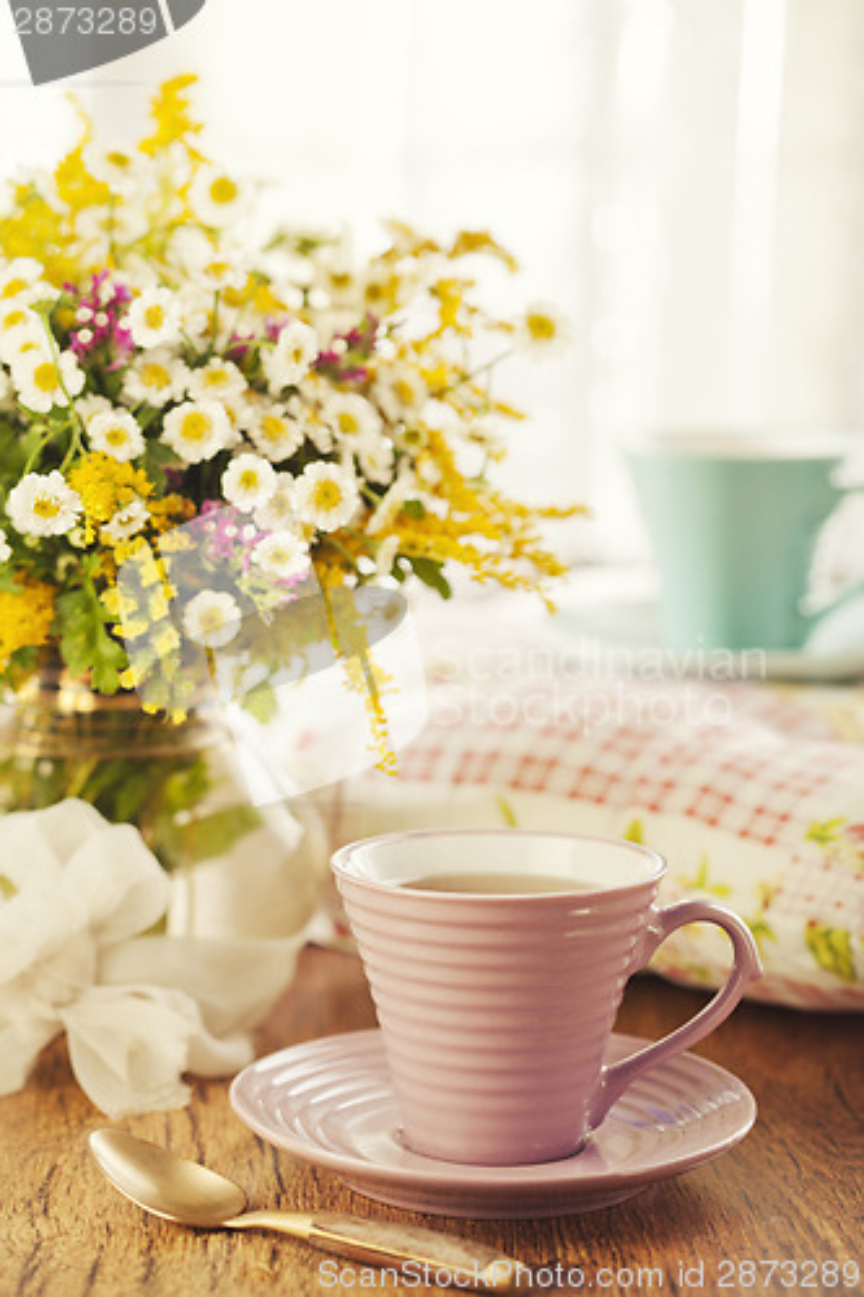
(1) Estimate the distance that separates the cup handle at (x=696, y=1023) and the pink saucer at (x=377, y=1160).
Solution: The distance is about 0.101 metres.
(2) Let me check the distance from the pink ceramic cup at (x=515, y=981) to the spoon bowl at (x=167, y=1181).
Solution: Roughly 0.113 metres.
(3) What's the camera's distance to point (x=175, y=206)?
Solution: 0.814 metres from the camera.
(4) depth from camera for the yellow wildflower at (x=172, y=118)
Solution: About 0.779 metres from the camera.
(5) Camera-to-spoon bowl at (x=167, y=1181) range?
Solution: About 0.679 metres.
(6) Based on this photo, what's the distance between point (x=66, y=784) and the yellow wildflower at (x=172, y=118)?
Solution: It's about 0.216 metres.
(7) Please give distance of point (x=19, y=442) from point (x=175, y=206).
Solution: Roughly 0.106 metres.
